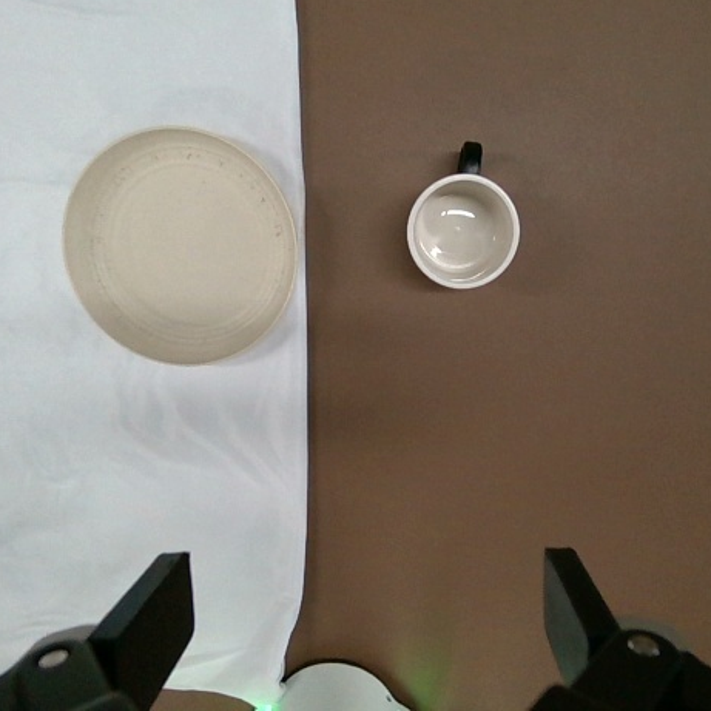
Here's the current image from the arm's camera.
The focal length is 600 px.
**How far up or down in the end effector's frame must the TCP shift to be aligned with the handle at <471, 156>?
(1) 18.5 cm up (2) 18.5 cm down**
1

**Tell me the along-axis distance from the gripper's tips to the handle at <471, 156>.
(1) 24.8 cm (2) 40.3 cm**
2

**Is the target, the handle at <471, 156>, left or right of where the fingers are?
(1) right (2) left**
1

